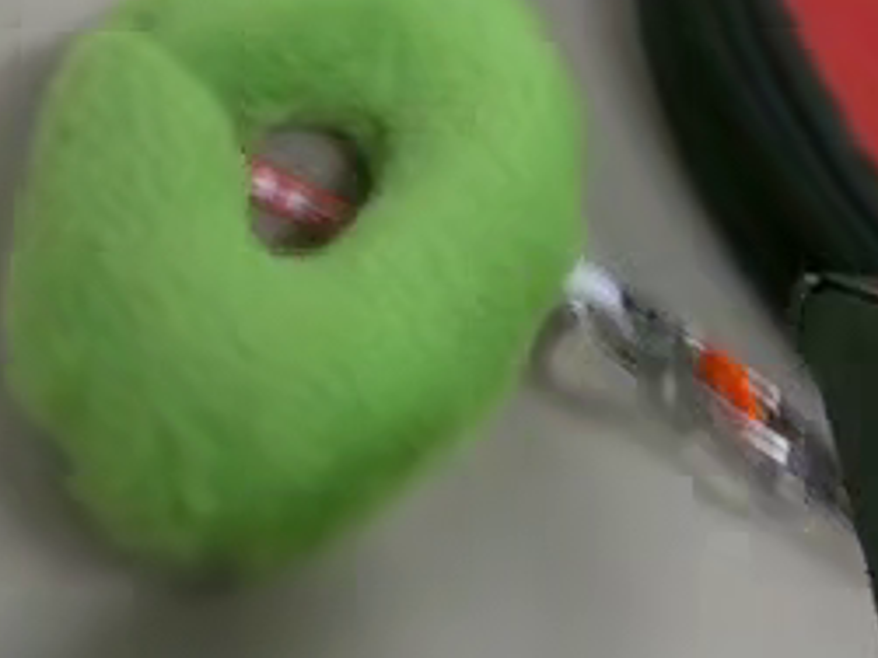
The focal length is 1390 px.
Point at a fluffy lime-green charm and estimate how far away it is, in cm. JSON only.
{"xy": [232, 390], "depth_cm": 12.2}
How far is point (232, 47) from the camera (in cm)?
14.7
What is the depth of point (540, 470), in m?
0.145
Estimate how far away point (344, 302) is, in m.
0.129
